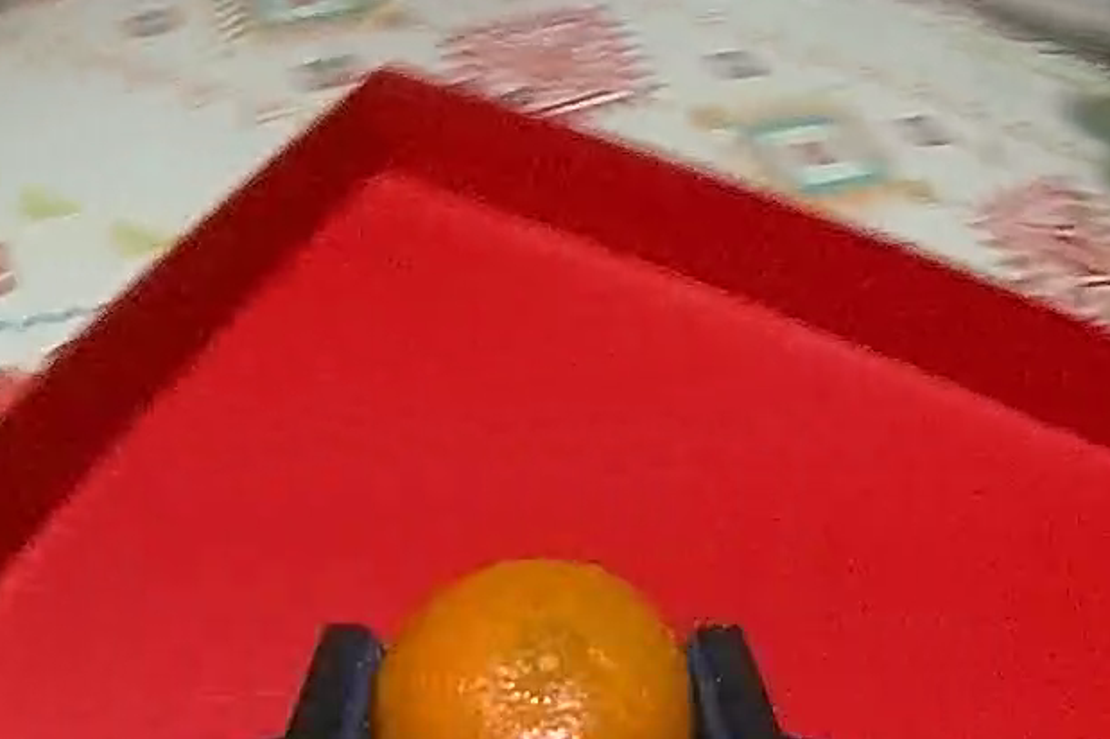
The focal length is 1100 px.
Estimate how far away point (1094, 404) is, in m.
0.247
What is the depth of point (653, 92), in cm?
35.3
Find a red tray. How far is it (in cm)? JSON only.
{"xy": [904, 304], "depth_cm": 25.3}
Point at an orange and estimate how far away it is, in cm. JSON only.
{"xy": [537, 711], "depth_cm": 10.1}
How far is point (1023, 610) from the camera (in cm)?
21.5
